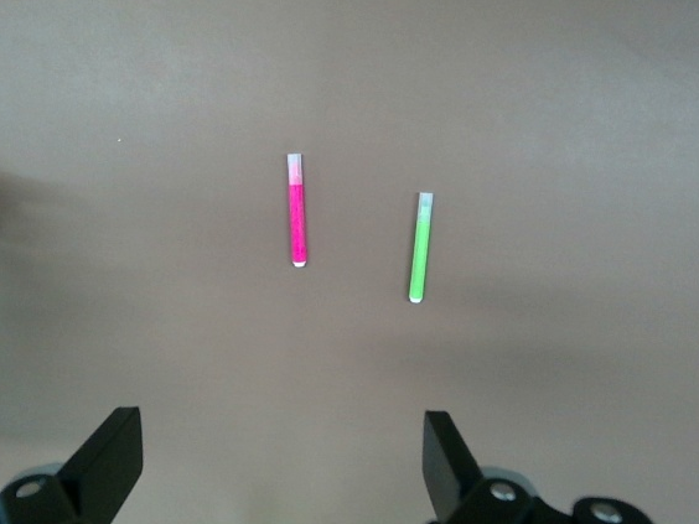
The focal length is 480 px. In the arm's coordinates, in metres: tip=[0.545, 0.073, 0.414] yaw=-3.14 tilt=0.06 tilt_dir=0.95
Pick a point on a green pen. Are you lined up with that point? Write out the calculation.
Green pen: at (424, 202)
Going straight down, the gripper lands at: (317, 242)
Error right in the picture ≈ 0.124 m
Error up in the picture ≈ 0.047 m
Picture right, in the arm's axes = (cos(yaw), sin(yaw)) = (cos(-3.14), sin(-3.14)) = (-1.000, -0.002)
Picture up, in the arm's axes = (-sin(yaw), cos(yaw)) = (0.002, -1.000)
Move = error right * picture right + error up * picture up = 0.124 * (-1.000, -0.002) + 0.047 * (0.002, -1.000) = (-0.124, -0.047) m
Goal = tip + move = (0.545, 0.073) + (-0.124, -0.047) = (0.421, 0.026) m
Length of the move = sqrt((-0.124)^2 + (-0.047)^2) = 0.133 m
Lined up (within 0.02 m)? 0.133 >= 0.02, so no
